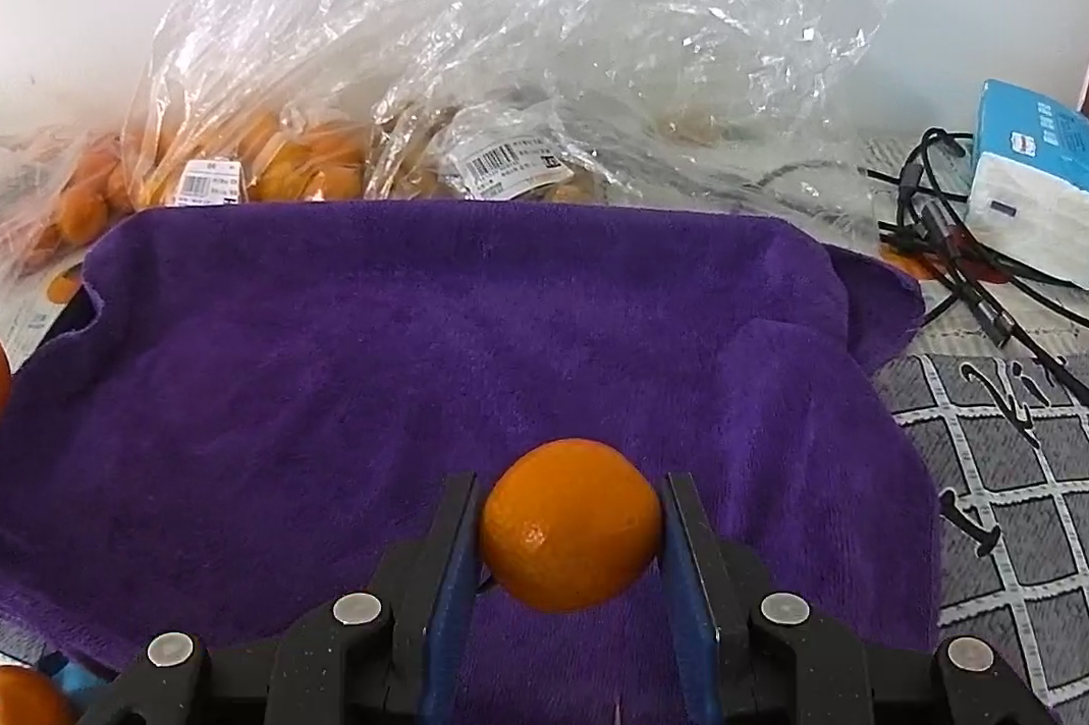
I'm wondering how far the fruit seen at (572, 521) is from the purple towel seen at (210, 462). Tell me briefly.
The purple towel seen at (210, 462) and the fruit seen at (572, 521) are 7 inches apart.

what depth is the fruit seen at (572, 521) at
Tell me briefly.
The fruit seen at (572, 521) sits 4 inches from the camera.

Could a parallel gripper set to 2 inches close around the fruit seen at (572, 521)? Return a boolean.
True

